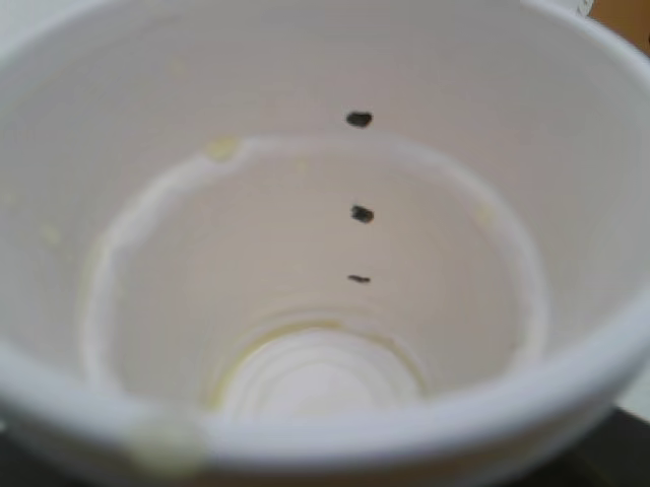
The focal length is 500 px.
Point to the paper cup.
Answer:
(315, 255)

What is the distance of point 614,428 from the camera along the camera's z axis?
0.217 feet

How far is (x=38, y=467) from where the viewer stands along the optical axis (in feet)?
0.185

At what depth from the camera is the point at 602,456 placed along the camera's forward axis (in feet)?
0.192

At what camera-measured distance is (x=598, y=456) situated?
0.192 ft
